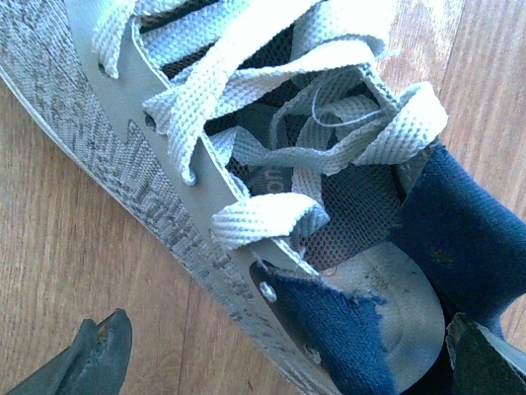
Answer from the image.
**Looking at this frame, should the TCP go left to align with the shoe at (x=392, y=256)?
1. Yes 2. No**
2.

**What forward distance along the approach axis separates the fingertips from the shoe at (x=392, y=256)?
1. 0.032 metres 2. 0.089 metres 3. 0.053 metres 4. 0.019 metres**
3.

